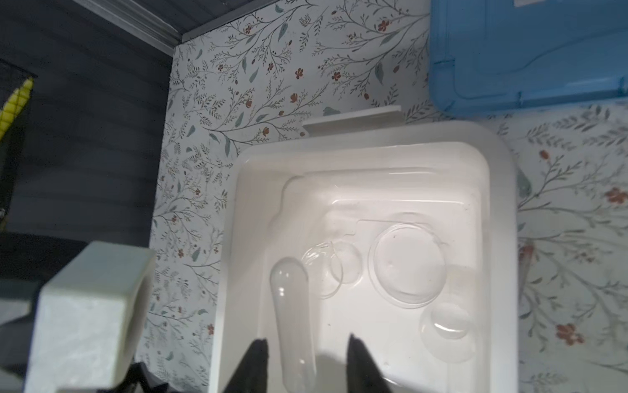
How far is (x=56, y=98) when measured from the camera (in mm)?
537

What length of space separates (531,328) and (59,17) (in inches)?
34.69

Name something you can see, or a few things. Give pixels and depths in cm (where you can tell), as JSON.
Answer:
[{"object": "blue lid", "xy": [573, 34], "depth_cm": 28.7}, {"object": "clear tube", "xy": [293, 317]}, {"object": "tabletop", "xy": [311, 56], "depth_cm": 46.5}, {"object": "white tub", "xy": [498, 208], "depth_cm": 16.4}]

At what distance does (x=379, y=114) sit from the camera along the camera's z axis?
0.228 metres

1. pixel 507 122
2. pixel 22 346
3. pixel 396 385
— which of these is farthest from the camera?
pixel 396 385

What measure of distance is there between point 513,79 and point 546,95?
3.5cm

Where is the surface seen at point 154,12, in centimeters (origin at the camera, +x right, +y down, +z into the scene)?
(-37.7, -40.6, 65.2)

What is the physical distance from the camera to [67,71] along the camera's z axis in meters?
0.550

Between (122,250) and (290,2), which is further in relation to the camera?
(290,2)

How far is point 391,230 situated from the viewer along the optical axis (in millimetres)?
365

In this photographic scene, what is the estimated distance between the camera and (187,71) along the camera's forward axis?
2.127 ft

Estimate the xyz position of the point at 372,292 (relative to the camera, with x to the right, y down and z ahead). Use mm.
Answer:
(75, 116, 368)

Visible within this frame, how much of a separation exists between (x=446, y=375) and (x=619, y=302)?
0.168 m

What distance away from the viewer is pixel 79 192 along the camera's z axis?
572mm

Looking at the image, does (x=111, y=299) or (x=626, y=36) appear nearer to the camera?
(x=111, y=299)

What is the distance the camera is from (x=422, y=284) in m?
0.339

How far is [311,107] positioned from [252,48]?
0.197 m

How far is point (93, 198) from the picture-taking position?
1.949ft
